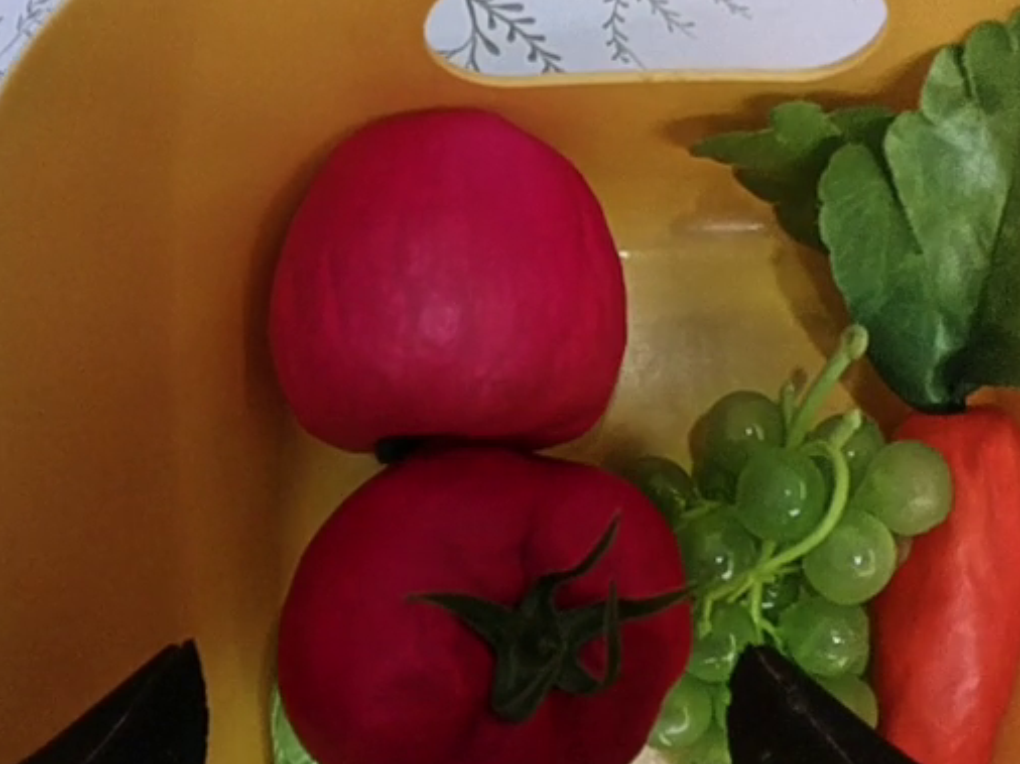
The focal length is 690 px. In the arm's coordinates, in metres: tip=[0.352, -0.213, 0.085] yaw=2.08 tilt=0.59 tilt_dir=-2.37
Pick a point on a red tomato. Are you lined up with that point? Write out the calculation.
Red tomato: at (472, 654)
Spot straight below the gripper: (472, 679)
Gap right in the image ≈ 0.000 m
Gap up in the image ≈ 0.004 m
Image right, in the arm's axes = (cos(yaw), sin(yaw)) = (cos(2.08), sin(2.08)) = (-0.487, 0.873)
Image up, in the arm's axes = (-sin(yaw), cos(yaw)) = (-0.873, -0.487)
Move = gap right × image right + gap up × image up = 0.000 × (-0.487, 0.873) + 0.004 × (-0.873, -0.487) = (-0.003, -0.002) m
New position = tip + move = (0.352, -0.213) + (-0.003, -0.002) = (0.349, -0.215) m
Distance to move = √((-0.003)² + (-0.002)²) = 0.004 m
Lined up (within 0.02 m)? 0.004 < 0.02, so yes
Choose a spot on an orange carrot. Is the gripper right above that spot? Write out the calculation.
Orange carrot: at (954, 613)
Spot straight below the gripper: (472, 679)
Gap right in the image ≈ 0.098 m
Gap up in the image ≈ -0.004 m
Image right, in the arm's axes = (cos(yaw), sin(yaw)) = (cos(2.08), sin(2.08)) = (-0.487, 0.873)
Image up, in the arm's axes = (-sin(yaw), cos(yaw)) = (-0.873, -0.487)
Move = gap right × image right + gap up × image up = 0.098 × (-0.487, 0.873) + (-0.004) × (-0.873, -0.487) = (-0.044, 0.088) m
New position = tip + move = (0.352, -0.213) + (-0.044, 0.088) = (0.308, -0.125) m
Distance to move = √((-0.044)² + 0.088²) = 0.098 m
Lined up (within 0.02 m)? 0.098 ≥ 0.02, so no
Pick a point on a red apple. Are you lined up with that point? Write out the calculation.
Red apple: at (442, 281)
Spot straight below the gripper: (472, 679)
Gap right in the image ≈ -0.006 m
Gap up in the image ≈ 0.064 m
Image right, in the arm's axes = (cos(yaw), sin(yaw)) = (cos(2.08), sin(2.08)) = (-0.487, 0.873)
Image up, in the arm's axes = (-sin(yaw), cos(yaw)) = (-0.873, -0.487)
Move = gap right × image right + gap up × image up = -0.006 × (-0.487, 0.873) + 0.064 × (-0.873, -0.487) = (-0.053, -0.036) m
New position = tip + move = (0.352, -0.213) + (-0.053, -0.036) = (0.299, -0.249) m
Distance to move = √((-0.053)² + (-0.036)²) = 0.064 m
Lined up (within 0.02 m)? 0.064 ≥ 0.02, so no
